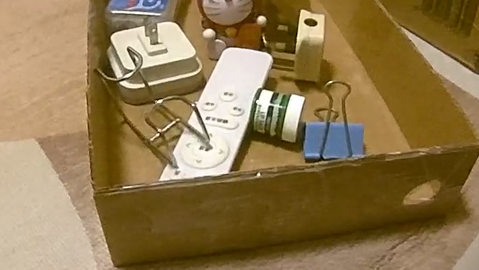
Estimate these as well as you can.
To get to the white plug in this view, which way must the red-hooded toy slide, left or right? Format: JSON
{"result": "left"}
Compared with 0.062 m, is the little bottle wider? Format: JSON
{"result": false}
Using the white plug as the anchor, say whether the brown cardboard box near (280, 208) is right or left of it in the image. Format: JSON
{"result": "right"}
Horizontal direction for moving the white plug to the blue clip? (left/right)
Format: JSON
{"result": "right"}
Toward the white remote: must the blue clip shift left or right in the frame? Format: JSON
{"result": "left"}
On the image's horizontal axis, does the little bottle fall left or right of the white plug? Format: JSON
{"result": "right"}
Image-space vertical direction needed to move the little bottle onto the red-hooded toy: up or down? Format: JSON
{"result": "up"}
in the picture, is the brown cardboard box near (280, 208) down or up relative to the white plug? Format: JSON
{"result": "down"}
